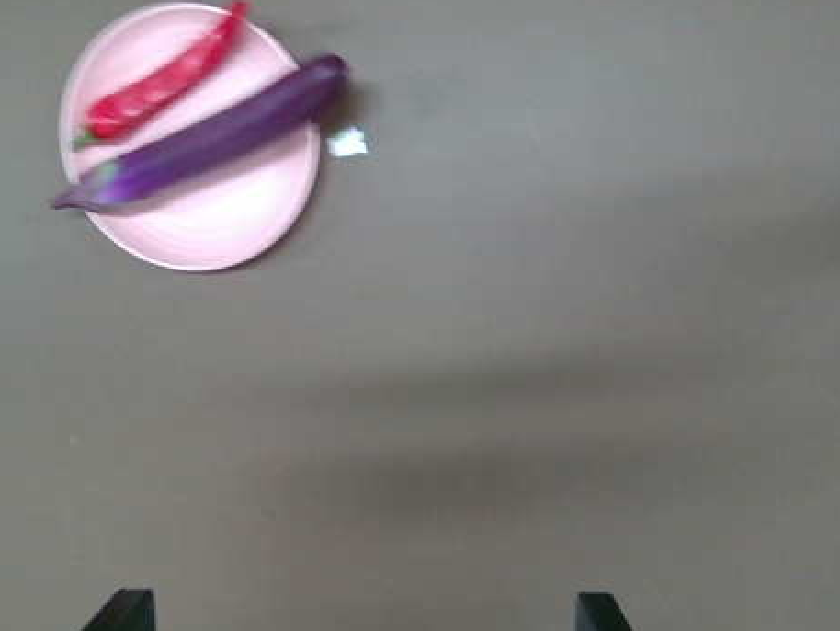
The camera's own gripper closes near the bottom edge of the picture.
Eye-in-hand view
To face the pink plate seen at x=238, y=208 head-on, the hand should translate 13 cm to the left and 13 cm up.
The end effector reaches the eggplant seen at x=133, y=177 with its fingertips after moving 20 cm to the left, 15 cm up and 37 cm forward.
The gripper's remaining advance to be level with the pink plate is 41 cm.
